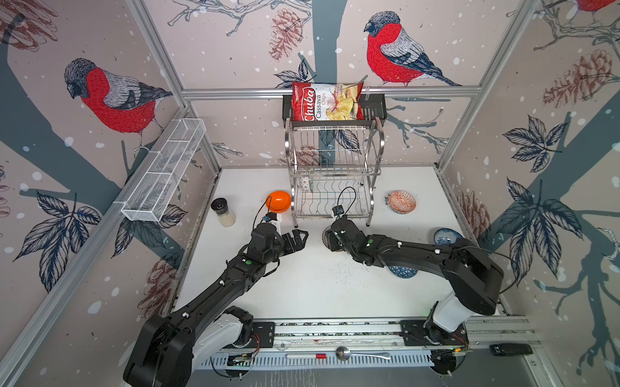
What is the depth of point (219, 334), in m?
0.556
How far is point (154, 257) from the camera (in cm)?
82.8
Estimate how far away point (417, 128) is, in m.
1.130
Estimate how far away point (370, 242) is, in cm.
65.1
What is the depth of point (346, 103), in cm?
89.9
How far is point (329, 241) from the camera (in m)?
0.781
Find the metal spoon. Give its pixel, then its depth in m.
(343, 353), 0.689 m
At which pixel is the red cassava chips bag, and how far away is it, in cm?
(311, 101), 90.4 cm
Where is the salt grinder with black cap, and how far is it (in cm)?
(220, 207), 94.2 cm
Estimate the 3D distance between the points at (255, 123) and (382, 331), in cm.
98.1
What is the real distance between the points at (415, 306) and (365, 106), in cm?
77.7
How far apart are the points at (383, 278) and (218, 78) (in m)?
1.004
